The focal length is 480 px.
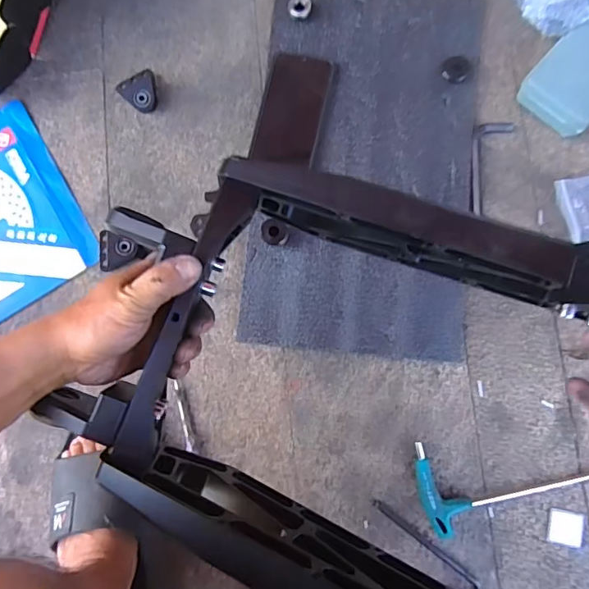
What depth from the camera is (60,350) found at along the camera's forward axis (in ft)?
1.036

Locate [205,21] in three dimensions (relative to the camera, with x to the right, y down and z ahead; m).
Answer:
(-0.112, -0.344, 0.601)

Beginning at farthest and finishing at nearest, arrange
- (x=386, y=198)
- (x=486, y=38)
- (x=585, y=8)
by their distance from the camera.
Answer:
(x=486, y=38), (x=585, y=8), (x=386, y=198)

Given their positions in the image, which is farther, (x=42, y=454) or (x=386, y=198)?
(x=42, y=454)

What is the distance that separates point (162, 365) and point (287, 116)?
353mm

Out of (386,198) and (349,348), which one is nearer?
(386,198)

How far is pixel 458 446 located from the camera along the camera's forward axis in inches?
20.64

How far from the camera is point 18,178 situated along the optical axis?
22.90 inches

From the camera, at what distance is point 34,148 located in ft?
1.934

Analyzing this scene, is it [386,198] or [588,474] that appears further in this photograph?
[588,474]

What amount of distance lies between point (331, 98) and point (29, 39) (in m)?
0.386

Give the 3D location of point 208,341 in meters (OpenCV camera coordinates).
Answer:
(-0.098, 0.054, 0.553)

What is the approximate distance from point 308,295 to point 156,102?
30.4 centimetres

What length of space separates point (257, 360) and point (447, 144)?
1.081 feet

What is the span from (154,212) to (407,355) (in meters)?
0.340

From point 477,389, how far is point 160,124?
19.08 inches

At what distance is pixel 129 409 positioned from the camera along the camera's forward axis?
1.081ft

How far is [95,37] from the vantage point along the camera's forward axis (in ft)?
1.977

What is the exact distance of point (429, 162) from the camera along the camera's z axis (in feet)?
1.811

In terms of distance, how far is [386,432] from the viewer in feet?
1.744

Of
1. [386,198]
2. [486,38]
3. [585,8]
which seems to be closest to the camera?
[386,198]

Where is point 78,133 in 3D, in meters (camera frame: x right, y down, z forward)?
(-0.269, -0.200, 0.594)

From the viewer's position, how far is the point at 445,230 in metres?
0.296
